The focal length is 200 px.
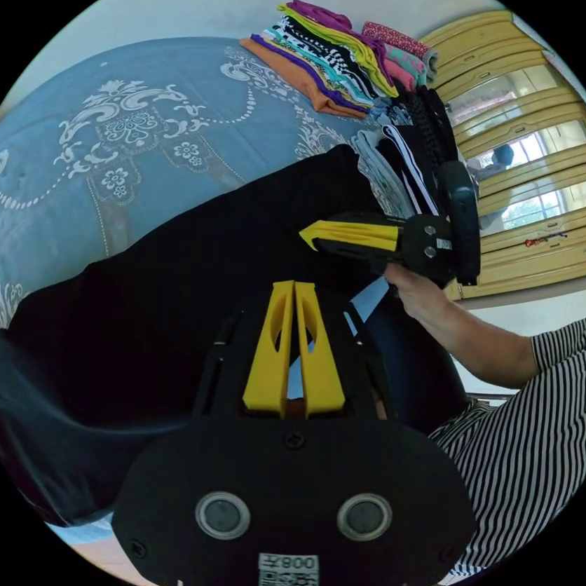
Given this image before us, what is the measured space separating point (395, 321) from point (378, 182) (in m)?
0.419

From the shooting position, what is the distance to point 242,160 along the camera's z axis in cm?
29.9

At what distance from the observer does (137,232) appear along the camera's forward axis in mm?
207

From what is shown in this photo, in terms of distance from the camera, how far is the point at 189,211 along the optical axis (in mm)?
235

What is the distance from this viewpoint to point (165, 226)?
0.711 feet

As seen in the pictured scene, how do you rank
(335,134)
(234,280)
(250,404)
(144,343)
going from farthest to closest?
(335,134)
(234,280)
(144,343)
(250,404)

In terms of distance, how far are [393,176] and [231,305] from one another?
576mm

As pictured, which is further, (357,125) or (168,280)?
(357,125)

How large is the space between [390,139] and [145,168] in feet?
1.981

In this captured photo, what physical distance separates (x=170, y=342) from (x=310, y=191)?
13.18 inches

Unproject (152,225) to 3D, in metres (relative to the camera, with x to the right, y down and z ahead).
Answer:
(-0.190, -0.091, 0.218)

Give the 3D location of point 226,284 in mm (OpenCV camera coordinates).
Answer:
(-86, -11, 249)

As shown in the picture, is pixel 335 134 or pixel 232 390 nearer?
pixel 232 390

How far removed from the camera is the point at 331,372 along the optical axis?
72mm

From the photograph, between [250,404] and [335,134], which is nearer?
[250,404]

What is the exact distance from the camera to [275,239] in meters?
0.292

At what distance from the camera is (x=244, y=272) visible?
0.861 feet

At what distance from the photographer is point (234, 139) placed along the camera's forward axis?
0.297m

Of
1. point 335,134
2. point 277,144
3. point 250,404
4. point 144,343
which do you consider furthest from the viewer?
point 335,134

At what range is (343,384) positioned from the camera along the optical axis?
0.223 feet

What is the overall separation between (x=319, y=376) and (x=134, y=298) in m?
0.233

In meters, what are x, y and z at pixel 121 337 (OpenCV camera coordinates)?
(-0.200, 0.052, 0.175)

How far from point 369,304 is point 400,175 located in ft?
1.354
